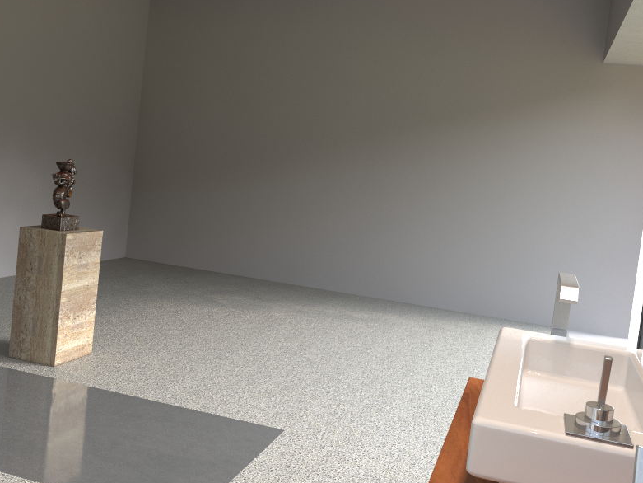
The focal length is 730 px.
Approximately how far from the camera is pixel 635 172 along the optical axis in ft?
20.3

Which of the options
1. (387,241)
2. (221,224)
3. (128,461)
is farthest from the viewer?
(221,224)

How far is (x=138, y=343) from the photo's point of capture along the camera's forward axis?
4453mm

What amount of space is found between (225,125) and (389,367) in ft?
11.8

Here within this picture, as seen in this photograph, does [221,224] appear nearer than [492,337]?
No

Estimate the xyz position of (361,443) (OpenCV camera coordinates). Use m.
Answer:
(0.18, 0.88, 3.26)

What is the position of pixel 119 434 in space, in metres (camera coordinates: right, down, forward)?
(-0.83, 0.79, 3.05)

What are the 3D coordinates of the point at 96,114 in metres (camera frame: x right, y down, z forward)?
(-2.12, -1.19, 6.81)

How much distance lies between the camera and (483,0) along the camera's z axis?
6437mm

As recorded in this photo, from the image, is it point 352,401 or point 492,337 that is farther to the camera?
point 492,337

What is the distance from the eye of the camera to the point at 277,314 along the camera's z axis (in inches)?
225

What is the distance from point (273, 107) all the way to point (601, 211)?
125 inches

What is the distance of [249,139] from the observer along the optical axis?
718 cm

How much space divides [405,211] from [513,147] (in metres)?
1.13

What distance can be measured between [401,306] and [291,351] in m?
2.18

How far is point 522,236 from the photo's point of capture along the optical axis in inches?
255

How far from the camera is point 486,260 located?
260 inches

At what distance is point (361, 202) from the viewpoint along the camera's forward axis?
22.6ft

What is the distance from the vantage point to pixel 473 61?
6.50 metres

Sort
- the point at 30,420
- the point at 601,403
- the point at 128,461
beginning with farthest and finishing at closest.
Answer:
the point at 30,420 > the point at 128,461 > the point at 601,403

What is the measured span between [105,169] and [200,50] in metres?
1.51

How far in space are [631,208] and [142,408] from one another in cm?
459

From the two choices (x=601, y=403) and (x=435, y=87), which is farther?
(x=435, y=87)
